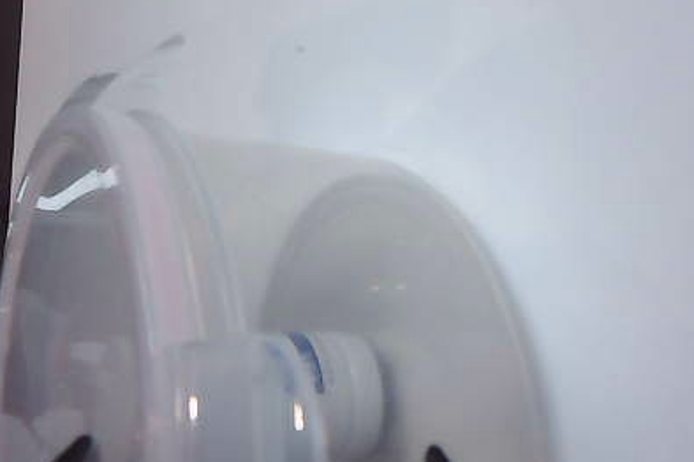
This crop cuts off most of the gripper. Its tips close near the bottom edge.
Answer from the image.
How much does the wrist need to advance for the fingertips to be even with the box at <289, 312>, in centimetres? 12.8 centimetres
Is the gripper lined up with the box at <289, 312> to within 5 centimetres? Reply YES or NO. NO
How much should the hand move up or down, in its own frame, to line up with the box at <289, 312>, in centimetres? down: 10.4 centimetres
